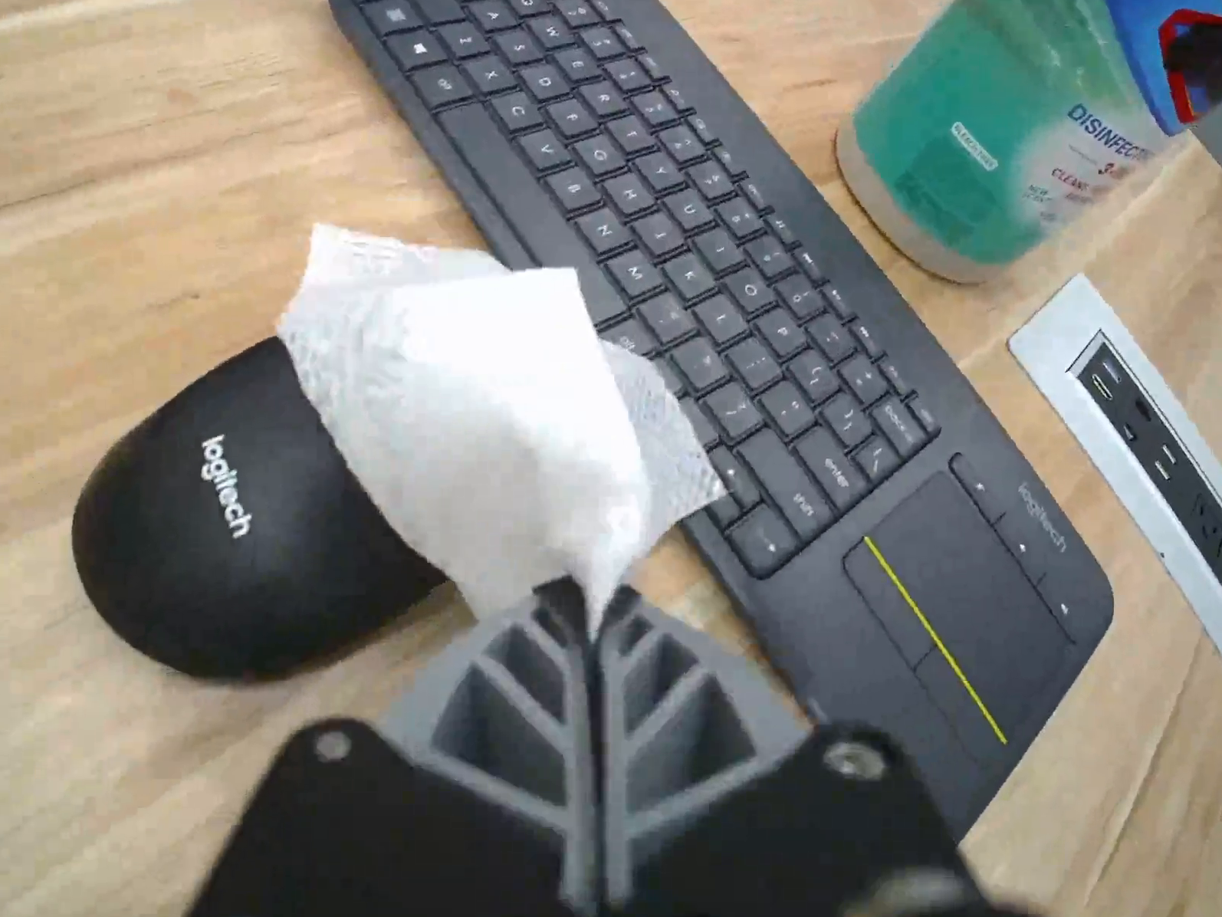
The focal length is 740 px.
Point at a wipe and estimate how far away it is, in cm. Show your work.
Location: (527, 450)
Edge pixels: (371, 498), (587, 316)
Apparent size = sqrt((587 - 371)**2 + (498 - 316)**2) = 282 px
Physical size ~ 5.0 cm
Depth = focal length * physical size / apparent size = 740 * 5.0 / 282 = 13.1 cm
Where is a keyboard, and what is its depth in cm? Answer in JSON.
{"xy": [888, 540], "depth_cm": 22.7}
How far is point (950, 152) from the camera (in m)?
0.289
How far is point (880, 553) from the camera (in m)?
0.224
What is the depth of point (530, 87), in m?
0.258
